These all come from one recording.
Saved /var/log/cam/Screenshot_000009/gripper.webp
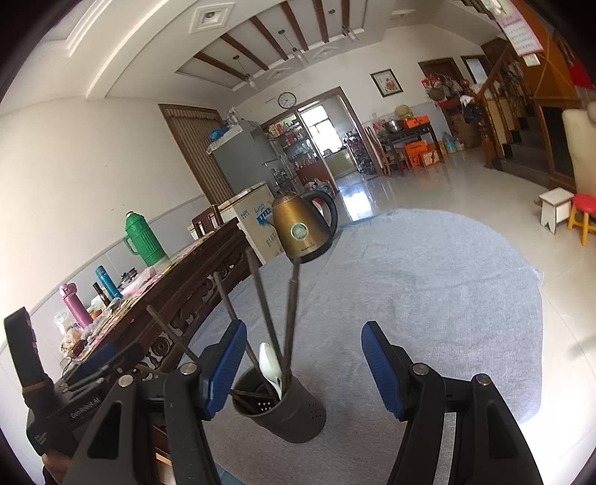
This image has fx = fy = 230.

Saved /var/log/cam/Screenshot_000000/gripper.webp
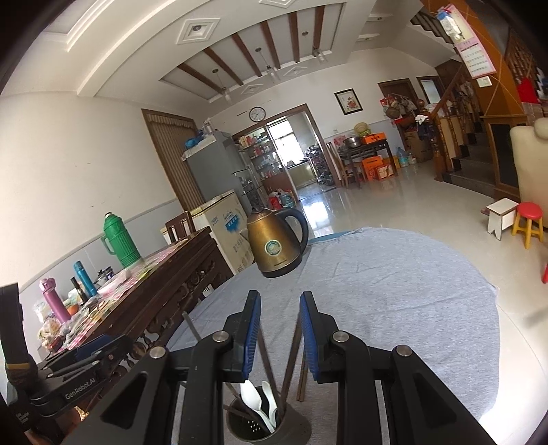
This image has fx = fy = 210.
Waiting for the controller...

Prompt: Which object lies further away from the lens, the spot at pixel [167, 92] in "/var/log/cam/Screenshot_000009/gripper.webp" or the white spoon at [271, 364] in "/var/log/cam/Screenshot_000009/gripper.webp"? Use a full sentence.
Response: Of the spot at pixel [167, 92] in "/var/log/cam/Screenshot_000009/gripper.webp" and the white spoon at [271, 364] in "/var/log/cam/Screenshot_000009/gripper.webp", the one sitting further away is the spot at pixel [167, 92] in "/var/log/cam/Screenshot_000009/gripper.webp".

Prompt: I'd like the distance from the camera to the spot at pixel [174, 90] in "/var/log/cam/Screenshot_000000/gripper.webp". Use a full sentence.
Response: The picture puts the spot at pixel [174, 90] in "/var/log/cam/Screenshot_000000/gripper.webp" at a depth of 7.4 ft.

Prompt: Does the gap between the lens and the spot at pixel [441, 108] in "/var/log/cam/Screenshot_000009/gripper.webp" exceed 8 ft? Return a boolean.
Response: true

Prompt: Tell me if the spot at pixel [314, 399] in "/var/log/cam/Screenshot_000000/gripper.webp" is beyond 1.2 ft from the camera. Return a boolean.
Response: false

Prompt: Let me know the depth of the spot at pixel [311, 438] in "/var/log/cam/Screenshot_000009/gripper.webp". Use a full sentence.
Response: The camera is separated from the spot at pixel [311, 438] in "/var/log/cam/Screenshot_000009/gripper.webp" by 0.8 ft.

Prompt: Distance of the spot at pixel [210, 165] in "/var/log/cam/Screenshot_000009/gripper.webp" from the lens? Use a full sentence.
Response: The spot at pixel [210, 165] in "/var/log/cam/Screenshot_000009/gripper.webp" lies at roughly 9.0 ft from the camera.

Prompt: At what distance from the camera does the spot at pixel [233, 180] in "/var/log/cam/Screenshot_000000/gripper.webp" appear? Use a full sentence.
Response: The picture puts the spot at pixel [233, 180] in "/var/log/cam/Screenshot_000000/gripper.webp" at a depth of 9.4 ft.

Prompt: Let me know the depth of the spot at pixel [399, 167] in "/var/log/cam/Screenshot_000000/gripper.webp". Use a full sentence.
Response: In camera coordinates, the spot at pixel [399, 167] in "/var/log/cam/Screenshot_000000/gripper.webp" has a depth of 12.6 ft.

